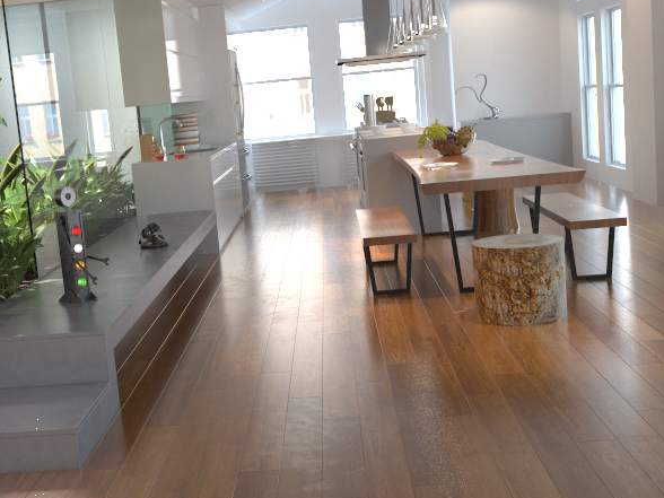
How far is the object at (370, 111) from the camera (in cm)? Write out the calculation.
Opposite edges: (368, 93), (371, 128)
True span ≈ 35.6 cm
Apparent span = √((371 − 368)² + (128 − 93)²) = 35 px
Focal length ≈ 1000 px
Distance = focal length × true span / apparent span = 1000 × 35.6 / 35 = 1017.1 cm
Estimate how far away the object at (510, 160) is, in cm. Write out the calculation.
Opposite edges: (490, 162), (524, 159)
True span ≈ 21.9 cm
Apparent span = √((524 − 490)² + (162 − 159)²) = 34 px
Distance = focal length × true span / apparent span = 1000 × 21.9 / 34 = 644.1 cm
